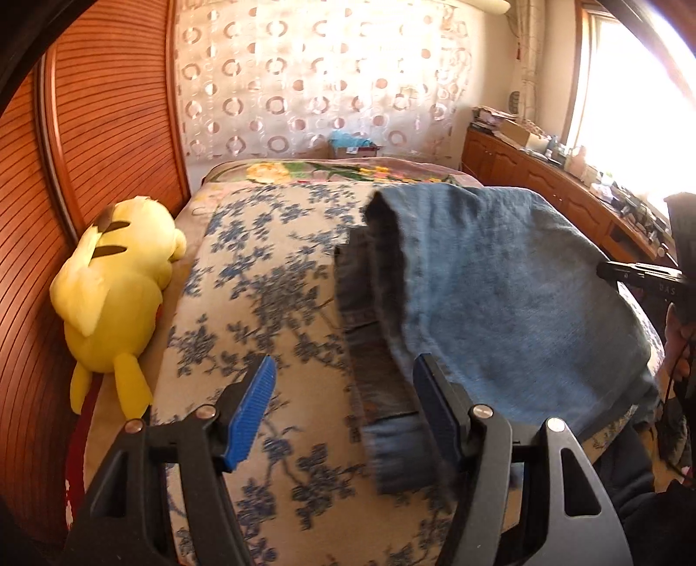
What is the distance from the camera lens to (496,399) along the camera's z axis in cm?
13.6

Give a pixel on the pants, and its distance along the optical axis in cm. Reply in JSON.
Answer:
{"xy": [478, 282], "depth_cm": 18.8}

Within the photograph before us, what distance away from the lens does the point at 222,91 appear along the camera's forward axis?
1365mm

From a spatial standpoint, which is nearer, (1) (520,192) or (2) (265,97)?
(1) (520,192)

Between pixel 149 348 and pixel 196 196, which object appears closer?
pixel 149 348

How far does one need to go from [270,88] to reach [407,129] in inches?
42.80

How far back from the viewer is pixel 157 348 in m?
0.392

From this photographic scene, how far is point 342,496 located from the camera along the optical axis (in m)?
0.118

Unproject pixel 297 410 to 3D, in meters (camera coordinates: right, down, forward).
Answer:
(-0.031, 0.077, 0.156)

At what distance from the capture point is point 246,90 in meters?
1.406

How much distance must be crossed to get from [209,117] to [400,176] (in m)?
1.475

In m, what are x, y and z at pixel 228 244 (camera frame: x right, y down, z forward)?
(-0.132, -0.051, 0.280)

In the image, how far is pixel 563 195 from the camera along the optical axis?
3.577 feet

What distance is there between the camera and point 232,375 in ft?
0.552

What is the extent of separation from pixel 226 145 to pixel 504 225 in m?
2.063

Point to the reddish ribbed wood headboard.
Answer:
(87,130)

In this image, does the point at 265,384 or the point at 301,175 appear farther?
the point at 301,175

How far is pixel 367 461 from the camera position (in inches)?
5.31

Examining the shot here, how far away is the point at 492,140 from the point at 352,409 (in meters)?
2.186
